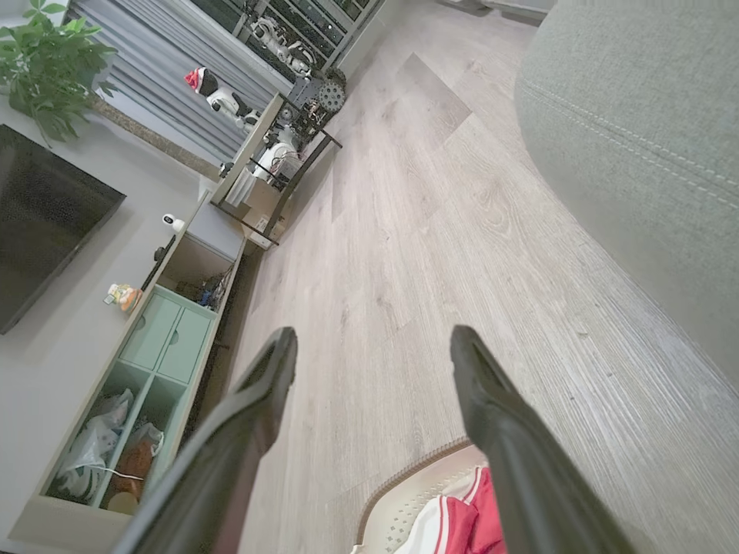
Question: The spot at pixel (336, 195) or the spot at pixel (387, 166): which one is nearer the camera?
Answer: the spot at pixel (387, 166)

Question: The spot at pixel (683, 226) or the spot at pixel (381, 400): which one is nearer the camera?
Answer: the spot at pixel (683, 226)

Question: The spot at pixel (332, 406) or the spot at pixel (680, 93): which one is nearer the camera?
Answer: the spot at pixel (680, 93)

